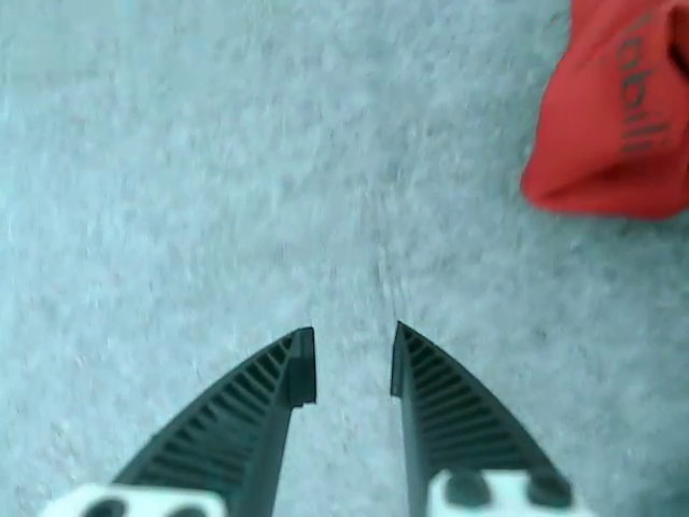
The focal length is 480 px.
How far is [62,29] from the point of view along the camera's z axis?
401 mm

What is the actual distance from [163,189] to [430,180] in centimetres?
20.0

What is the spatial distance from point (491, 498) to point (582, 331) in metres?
0.225

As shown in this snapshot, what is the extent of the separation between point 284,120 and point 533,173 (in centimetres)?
16.6

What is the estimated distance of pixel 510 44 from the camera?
0.932ft

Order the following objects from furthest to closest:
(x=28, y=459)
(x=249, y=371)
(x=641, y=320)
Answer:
(x=28, y=459) > (x=641, y=320) > (x=249, y=371)

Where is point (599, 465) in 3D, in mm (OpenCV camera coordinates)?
(139, 112, 263)

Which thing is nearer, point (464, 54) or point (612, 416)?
point (612, 416)

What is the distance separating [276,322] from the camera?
1.089 ft

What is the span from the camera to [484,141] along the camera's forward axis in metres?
0.288

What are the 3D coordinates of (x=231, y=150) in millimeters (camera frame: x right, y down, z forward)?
(-78, -77, 346)

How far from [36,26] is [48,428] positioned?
0.337m

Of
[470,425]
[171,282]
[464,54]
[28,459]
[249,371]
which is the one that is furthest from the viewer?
[28,459]

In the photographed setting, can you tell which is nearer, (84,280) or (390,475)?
(390,475)

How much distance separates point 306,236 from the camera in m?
0.325

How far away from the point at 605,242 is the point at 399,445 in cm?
16.9

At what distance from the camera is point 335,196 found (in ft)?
1.043

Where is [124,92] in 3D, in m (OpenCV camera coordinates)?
(-0.169, -0.130, 0.379)

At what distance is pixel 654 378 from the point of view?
0.846ft

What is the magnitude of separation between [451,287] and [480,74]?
12.7cm

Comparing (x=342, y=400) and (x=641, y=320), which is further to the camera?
(x=342, y=400)

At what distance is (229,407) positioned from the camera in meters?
0.099

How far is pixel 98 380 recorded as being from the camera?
0.382 metres
